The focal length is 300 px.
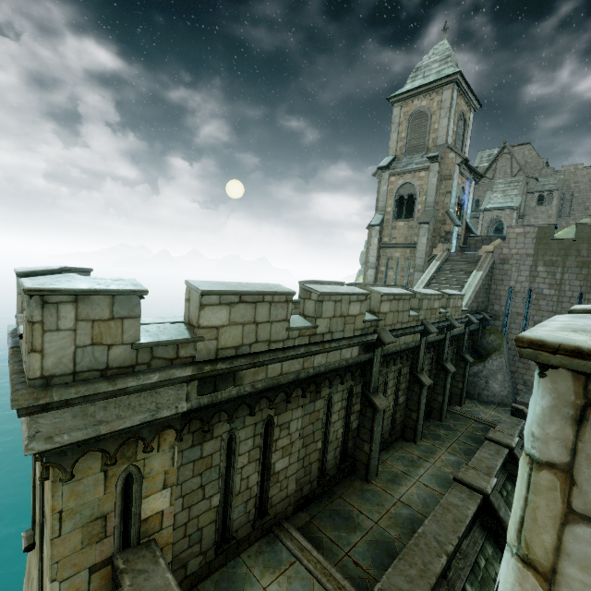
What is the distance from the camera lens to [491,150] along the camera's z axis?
4853 centimetres

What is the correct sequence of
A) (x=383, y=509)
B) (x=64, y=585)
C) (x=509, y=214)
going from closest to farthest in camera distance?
(x=64, y=585)
(x=383, y=509)
(x=509, y=214)

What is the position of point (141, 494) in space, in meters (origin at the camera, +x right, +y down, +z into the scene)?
(-2.54, 3.29, 4.89)

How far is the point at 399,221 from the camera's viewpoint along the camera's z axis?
80.0 feet

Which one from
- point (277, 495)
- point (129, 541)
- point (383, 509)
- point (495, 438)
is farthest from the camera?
point (495, 438)

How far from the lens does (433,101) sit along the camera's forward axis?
76.1ft

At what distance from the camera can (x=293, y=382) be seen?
706 cm

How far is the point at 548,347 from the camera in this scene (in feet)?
3.01

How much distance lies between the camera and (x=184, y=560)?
5.62 m

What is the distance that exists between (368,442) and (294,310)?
202 inches

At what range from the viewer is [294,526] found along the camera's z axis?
7453mm

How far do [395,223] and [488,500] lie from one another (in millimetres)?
20410

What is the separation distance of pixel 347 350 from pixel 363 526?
4.52 meters

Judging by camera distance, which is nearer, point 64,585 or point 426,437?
point 64,585

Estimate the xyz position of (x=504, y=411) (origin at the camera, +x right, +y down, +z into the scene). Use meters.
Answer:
(11.35, 6.29, 16.03)

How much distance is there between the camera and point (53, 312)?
12.0 ft

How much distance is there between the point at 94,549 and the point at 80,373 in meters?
2.93

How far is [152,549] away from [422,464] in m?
8.98

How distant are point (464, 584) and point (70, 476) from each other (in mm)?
8536

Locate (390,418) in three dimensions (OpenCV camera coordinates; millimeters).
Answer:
(3581, 4664, 11180)

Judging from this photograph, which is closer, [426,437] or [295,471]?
[295,471]

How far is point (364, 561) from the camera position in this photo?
6.73 meters
